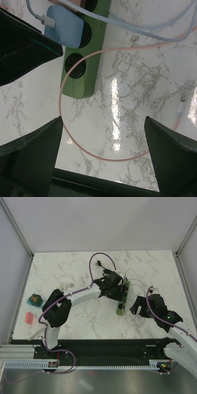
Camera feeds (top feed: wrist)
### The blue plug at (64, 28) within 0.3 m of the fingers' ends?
Yes.

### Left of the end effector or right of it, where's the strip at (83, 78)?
Left.

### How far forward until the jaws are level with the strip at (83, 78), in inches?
3.7 in.

